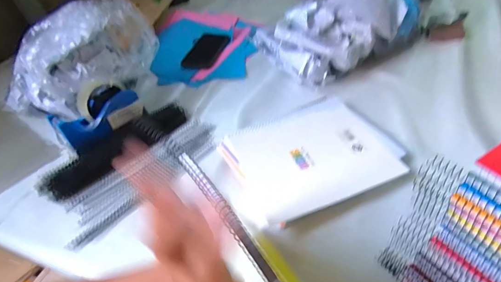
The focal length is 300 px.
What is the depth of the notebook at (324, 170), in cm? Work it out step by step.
Edge pixels: (246, 216), (404, 150)
Real size across the line of sight ≈ 29.6 cm
Size in pixels = √((404 - 246)² + (216 - 150)²) = 171 px
Depth = focal length · real size / size in pixels = 300 · 29.6 / 171 = 51.9 cm
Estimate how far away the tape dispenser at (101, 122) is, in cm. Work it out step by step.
Edge pixels: (59, 138), (134, 90)
Real size across the line of sight ≈ 16.8 cm
Size in pixels = √((134 - 59)² + (138 - 90)²) = 89 px
Depth = focal length · real size / size in pixels = 300 · 16.8 / 89 = 56.6 cm
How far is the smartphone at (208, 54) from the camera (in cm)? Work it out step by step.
Edge pixels: (181, 66), (230, 37)
Real size across the line of sight ≈ 15.2 cm
Size in pixels = √((230 - 181)² + (66 - 37)²) = 57 px
Depth = focal length · real size / size in pixels = 300 · 15.2 / 57 = 80.0 cm
